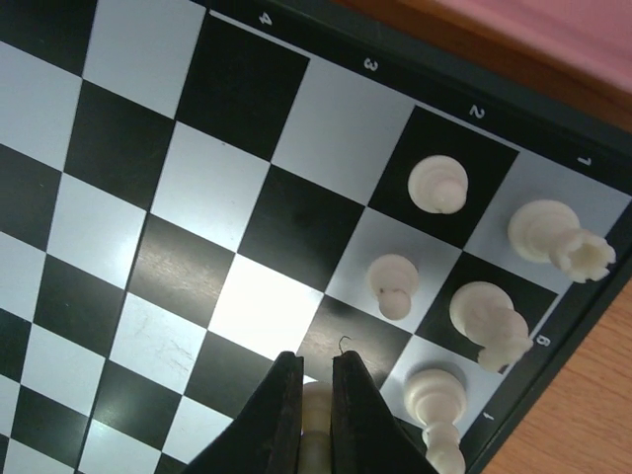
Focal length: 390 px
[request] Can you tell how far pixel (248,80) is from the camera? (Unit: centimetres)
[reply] Approximately 11.2 centimetres.
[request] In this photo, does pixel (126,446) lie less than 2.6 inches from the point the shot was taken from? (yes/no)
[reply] No.
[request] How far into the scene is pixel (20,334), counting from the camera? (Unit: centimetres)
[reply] Approximately 15.1 centimetres.
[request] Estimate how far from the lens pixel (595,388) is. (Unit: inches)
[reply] Approximately 5.5 inches.
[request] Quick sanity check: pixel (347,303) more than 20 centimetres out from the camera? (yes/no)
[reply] No.
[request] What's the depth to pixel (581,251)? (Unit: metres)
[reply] Approximately 0.085 metres.
